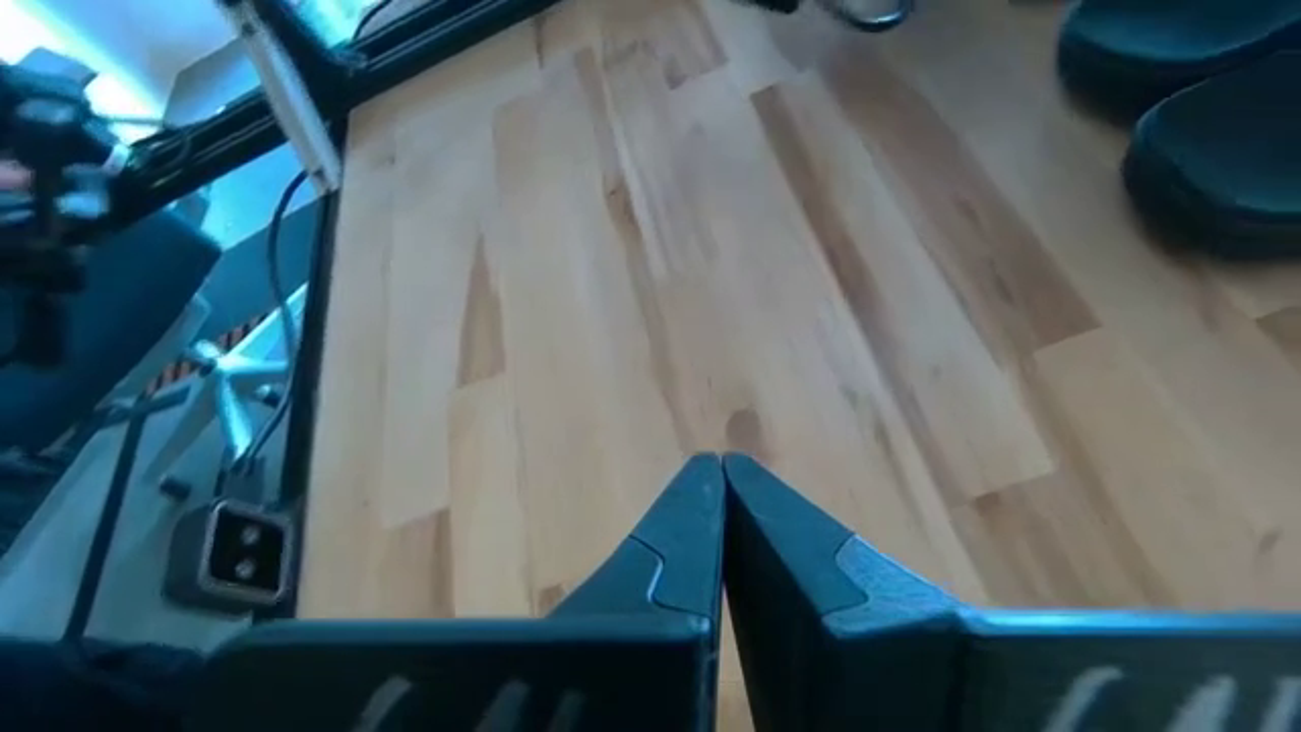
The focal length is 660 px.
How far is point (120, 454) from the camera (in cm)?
181.8
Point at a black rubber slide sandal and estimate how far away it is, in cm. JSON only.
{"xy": [1212, 159], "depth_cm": 25.1}
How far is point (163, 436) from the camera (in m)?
1.786
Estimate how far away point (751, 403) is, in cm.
30.6
